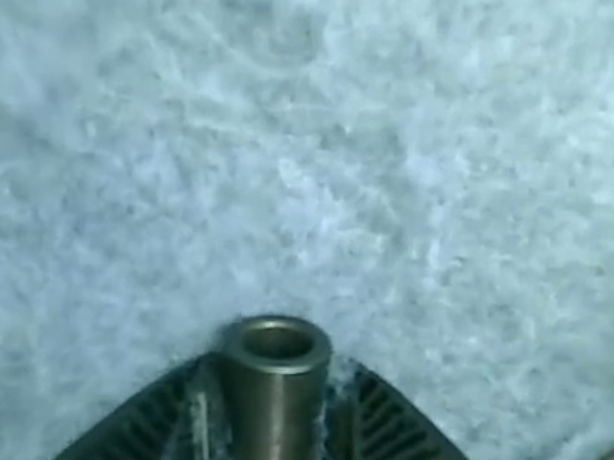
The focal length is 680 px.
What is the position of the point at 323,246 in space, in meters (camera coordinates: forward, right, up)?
(0.112, 0.003, -0.003)

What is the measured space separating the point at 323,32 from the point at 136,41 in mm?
28

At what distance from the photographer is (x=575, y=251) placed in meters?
0.113

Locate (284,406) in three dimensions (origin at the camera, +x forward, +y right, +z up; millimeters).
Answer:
(104, -3, -27)

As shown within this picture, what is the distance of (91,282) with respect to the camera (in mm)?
112

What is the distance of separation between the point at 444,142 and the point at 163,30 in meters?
0.046

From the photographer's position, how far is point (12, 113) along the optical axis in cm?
10.4

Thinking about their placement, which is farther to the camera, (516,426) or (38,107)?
(516,426)

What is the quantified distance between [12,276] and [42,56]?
1.44 inches

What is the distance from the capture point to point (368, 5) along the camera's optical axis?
100 millimetres

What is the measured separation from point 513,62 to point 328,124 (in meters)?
0.029

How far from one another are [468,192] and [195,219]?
0.044 m

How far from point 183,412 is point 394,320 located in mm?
39

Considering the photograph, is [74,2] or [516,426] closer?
[74,2]

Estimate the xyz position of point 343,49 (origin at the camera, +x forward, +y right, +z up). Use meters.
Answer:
(0.102, 0.005, 0.027)

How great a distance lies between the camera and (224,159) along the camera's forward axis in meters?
0.107

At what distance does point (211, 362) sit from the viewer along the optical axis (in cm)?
11.3

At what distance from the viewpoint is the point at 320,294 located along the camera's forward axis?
0.375ft

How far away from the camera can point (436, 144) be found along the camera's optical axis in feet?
0.351

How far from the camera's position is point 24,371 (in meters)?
0.117
